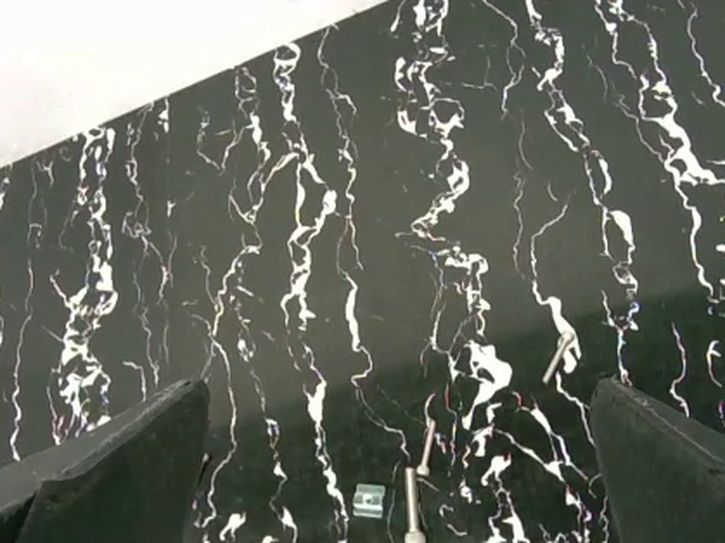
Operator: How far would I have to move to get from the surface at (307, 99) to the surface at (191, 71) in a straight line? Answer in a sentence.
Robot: The estimated distance from the surface at (191, 71) to the surface at (307, 99) is 5.3 inches.
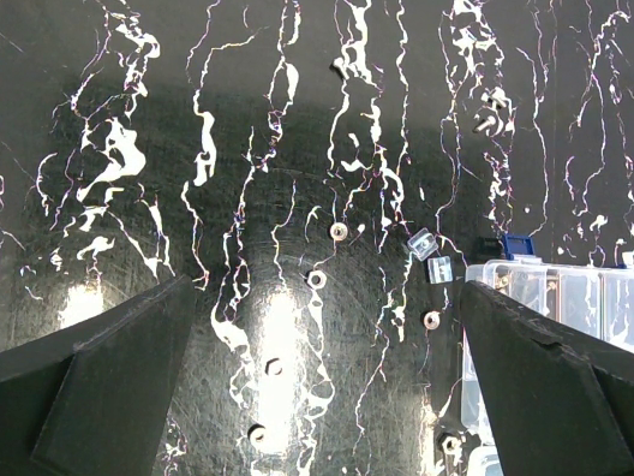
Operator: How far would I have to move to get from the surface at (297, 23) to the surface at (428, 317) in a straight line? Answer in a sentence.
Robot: The estimated distance from the surface at (428, 317) to the surface at (297, 23) is 9.7 inches.
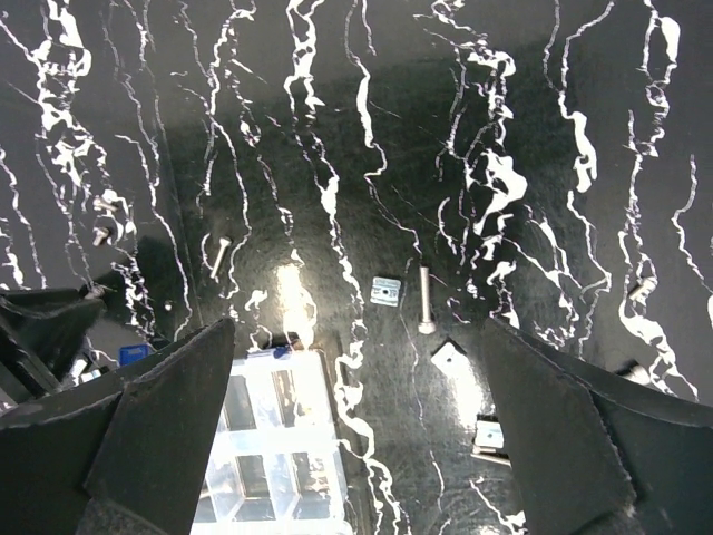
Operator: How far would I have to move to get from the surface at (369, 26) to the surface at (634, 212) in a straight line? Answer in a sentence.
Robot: The estimated distance from the surface at (634, 212) to the surface at (369, 26) is 8.7 inches.
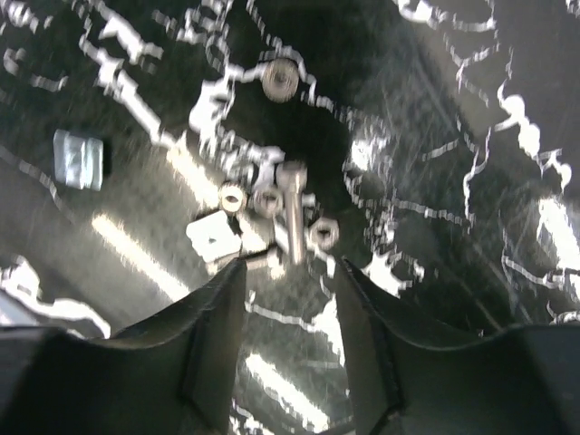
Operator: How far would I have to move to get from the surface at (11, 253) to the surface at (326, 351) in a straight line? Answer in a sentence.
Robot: The estimated distance from the surface at (326, 351) to the surface at (11, 253) is 6.9 inches.
